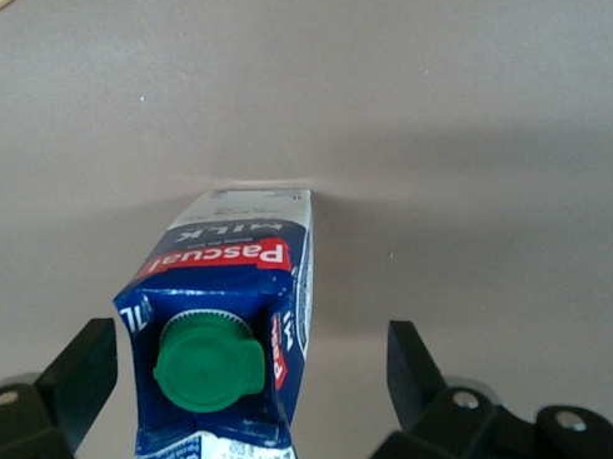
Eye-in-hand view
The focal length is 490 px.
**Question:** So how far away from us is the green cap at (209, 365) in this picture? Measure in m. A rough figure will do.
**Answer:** Its depth is about 0.15 m.

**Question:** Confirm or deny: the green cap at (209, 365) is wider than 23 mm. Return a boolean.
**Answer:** True

